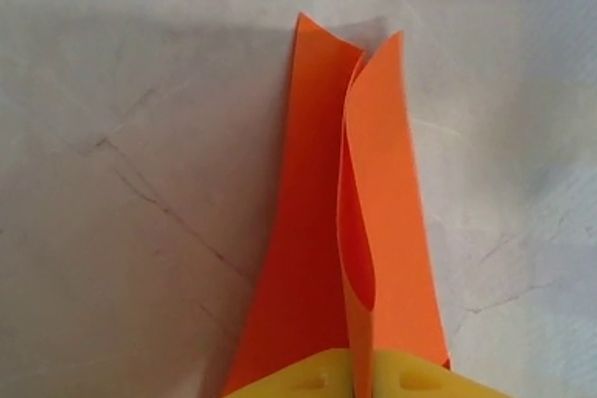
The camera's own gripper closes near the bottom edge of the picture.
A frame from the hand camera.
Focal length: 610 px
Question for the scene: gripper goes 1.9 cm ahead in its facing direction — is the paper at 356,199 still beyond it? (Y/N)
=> Y
